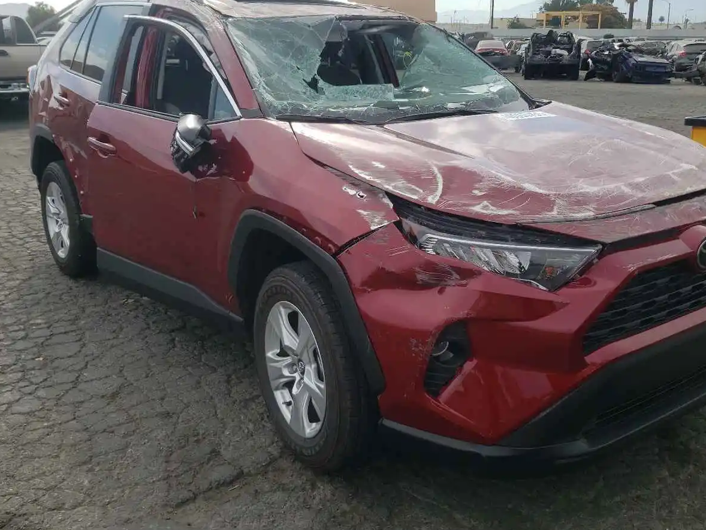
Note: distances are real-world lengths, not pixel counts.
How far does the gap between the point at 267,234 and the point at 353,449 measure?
2.85 ft

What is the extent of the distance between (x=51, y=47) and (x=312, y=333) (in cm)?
352

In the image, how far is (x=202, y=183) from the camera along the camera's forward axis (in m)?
3.23

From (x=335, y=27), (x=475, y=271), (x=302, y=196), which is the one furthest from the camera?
(x=335, y=27)

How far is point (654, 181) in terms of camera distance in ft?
8.82

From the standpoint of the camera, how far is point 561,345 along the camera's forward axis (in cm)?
225

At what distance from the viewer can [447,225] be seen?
7.81ft

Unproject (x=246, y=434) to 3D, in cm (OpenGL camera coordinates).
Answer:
(-45, -72, -329)

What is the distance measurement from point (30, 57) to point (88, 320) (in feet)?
35.4

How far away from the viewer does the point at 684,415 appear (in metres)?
2.64

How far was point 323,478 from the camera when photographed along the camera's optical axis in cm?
293

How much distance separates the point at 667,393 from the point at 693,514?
45 cm

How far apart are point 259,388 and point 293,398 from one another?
67cm

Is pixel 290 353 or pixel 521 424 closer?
pixel 521 424

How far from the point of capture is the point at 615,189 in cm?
258

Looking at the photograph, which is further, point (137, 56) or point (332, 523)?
point (137, 56)

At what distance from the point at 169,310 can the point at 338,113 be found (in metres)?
2.01

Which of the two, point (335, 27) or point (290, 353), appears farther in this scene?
point (335, 27)

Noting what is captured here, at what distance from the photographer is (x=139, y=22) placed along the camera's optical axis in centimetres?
398

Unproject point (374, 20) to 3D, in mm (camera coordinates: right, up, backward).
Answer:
(117, 1304, -4072)

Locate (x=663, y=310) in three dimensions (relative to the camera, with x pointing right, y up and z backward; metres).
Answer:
(1.01, -0.15, -2.48)

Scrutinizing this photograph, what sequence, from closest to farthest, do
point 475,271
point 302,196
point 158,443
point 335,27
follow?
point 475,271 → point 302,196 → point 158,443 → point 335,27

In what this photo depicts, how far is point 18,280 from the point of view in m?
5.21
